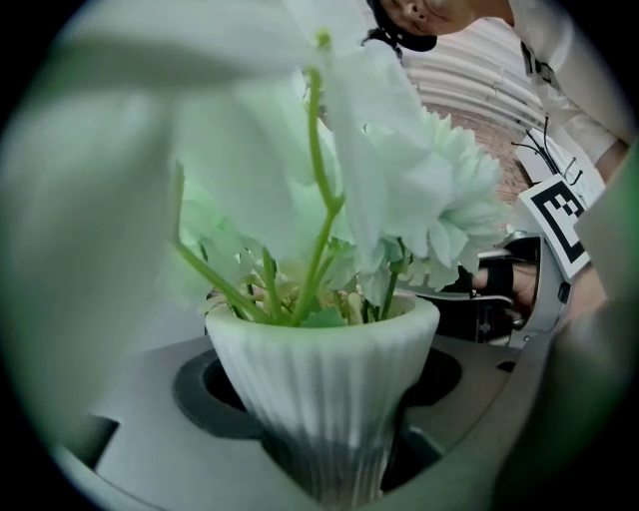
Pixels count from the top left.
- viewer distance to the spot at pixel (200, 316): 59.7 cm
